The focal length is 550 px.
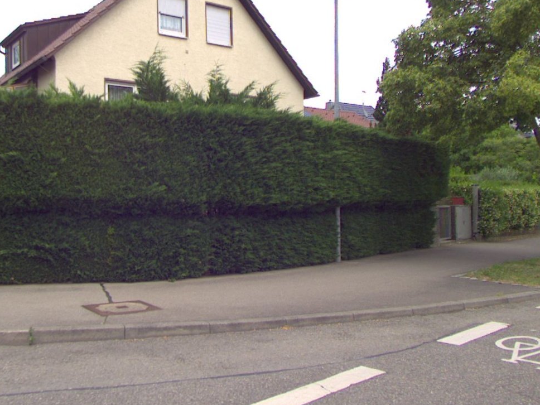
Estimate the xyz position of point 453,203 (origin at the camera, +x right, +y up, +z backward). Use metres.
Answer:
(5.64, -0.03, -18.84)

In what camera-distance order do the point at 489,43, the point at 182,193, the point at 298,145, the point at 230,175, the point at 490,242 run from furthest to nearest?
the point at 490,242 → the point at 489,43 → the point at 298,145 → the point at 230,175 → the point at 182,193

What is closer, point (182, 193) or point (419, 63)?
point (182, 193)

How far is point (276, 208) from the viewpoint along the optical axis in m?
10.9

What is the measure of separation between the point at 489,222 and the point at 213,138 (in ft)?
43.2

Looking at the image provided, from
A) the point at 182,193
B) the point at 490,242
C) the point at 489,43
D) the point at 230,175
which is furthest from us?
the point at 490,242

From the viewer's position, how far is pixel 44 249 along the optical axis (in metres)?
8.02

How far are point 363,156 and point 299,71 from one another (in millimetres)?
8743

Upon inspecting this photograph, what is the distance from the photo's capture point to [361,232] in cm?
1340

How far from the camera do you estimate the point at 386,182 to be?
1375 centimetres

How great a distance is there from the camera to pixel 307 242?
38.1ft

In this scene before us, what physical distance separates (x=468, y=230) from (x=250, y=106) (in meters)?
11.8

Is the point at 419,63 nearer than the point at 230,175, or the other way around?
the point at 230,175

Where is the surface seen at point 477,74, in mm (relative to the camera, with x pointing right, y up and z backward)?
(4721, 2882, -13945)

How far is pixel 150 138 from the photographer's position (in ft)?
28.0

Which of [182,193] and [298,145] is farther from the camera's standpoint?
[298,145]

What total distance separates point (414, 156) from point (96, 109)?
30.4 ft

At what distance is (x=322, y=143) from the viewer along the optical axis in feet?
37.5

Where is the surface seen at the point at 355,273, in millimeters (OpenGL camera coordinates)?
(1493, -1236, -10581)

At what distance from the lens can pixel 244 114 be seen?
9.62 meters

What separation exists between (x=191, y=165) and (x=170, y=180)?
471mm

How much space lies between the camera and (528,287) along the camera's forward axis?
31.7ft

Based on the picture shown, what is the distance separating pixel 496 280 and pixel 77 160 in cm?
730
